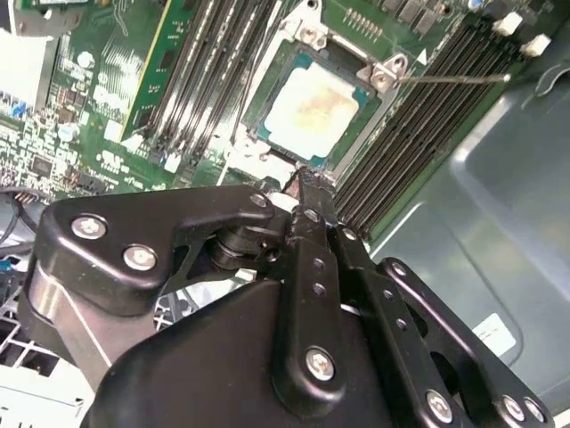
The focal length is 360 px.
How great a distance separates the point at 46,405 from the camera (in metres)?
0.223

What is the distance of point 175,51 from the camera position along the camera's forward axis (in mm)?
177

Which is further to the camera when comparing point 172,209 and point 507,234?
point 507,234

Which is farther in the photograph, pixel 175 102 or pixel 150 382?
pixel 175 102

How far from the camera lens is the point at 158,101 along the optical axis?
193 mm

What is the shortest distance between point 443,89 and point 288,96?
88 mm

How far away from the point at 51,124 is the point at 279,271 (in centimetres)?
18.9

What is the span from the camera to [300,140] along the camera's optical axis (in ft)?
0.678

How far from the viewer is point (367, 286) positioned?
0.095 metres

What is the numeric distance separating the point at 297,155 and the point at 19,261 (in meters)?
0.228

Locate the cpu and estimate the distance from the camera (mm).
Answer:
(312, 111), 197 mm

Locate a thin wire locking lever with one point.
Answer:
(454,79)

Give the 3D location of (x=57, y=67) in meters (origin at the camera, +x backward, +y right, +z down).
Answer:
(-0.191, -0.123, -0.079)

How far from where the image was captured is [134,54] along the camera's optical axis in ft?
0.617

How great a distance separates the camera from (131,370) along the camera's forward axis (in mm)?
52

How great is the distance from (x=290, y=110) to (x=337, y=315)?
0.472 ft

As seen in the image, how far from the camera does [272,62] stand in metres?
0.190

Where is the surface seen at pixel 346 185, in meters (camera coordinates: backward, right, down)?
(-0.229, 0.041, -0.017)

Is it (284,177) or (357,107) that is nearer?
(357,107)
